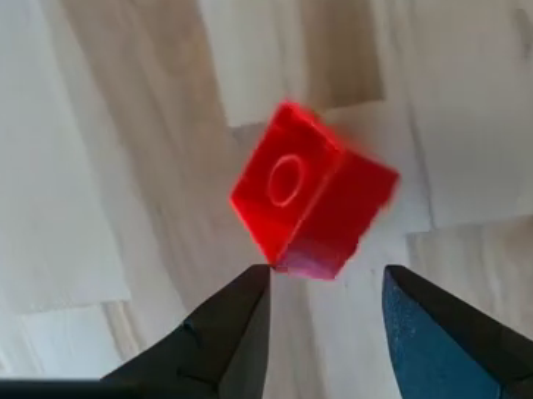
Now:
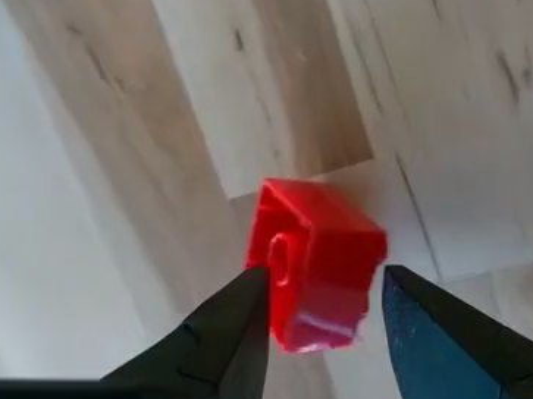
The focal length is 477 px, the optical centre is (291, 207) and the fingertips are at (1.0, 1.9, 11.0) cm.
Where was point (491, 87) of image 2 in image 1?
[505, 40]
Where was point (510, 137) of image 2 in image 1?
[517, 92]
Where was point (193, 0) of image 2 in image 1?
out of view
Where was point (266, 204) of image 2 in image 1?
[277, 128]
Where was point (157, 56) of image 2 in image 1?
out of view
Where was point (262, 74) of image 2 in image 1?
out of view
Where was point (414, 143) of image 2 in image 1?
[426, 89]
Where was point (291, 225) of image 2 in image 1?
[305, 145]
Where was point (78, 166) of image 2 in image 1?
[71, 79]
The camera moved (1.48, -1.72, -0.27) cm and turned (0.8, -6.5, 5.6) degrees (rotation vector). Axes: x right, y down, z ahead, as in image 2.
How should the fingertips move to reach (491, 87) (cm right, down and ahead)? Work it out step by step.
In image 1: (505, 40)
Lens distortion: small
With the camera's turn undone = (505, 40) rotated by (-0.8, 6.5, -5.6) degrees = (554, 14)
Disparity in y = 14 − 87 = -73 px
Pixels from centre = 14 − 207 = -193 px
Depth = (focal length × move down − pixels from centre × move ahead) ÷ disparity = (477 × (-1.72) − (-193) × (-0.27)) ÷ (-73) = (-820.44 − 52.11) ÷ (-73) = -872.55 ÷ (-73) = 12.0 cm
Right of the camera = (x − centre x) × depth ÷ focal length = (491 − 291) × 12.0 ÷ 477 = 5.0 cm
Down from the camera = (y − centre y) × depth ÷ focal length = (87 − 207) × 12.0 ÷ 477 = -3.0 cm
Offset = (right, down, depth) − fingertips = (5.0, -3.0, 12.0) − (1.0, 1.9, 11.0) = (4.0, -4.9, 1.0) cm
If I closed now, would that point be between the fingertips? no
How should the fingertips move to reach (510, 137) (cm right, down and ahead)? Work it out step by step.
In image 1: (517, 92)
Lens distortion: small
With the camera's turn undone = (517, 92) rotated by (-0.8, 6.5, -5.6) degrees = (573, 67)
Disparity in y = 67 − 137 = -70 px
Pixels from centre = 67 − 207 = -140 px
Depth = (focal length × move down − pixels from centre × move ahead) ÷ disparity = (477 × (-1.72) − (-140) × (-0.27)) ÷ (-70) = (-820.44 − 37.8) ÷ (-70) = -858.24 ÷ (-70) = 12.3 cm
Right of the camera = (x − centre x) × depth ÷ focal length = (510 − 291) × 12.3 ÷ 477 = 5.6 cm
Down from the camera = (y − centre y) × depth ÷ focal length = (137 − 207) × 12.3 ÷ 477 = -1.8 cm
Offset = (right, down, depth) − fingertips = (5.6, -1.8, 12.3) − (1.0, 1.9, 11.0) = (4.6, -3.7, 1.3) cm
If I closed now, would that point be between the fingertips? no
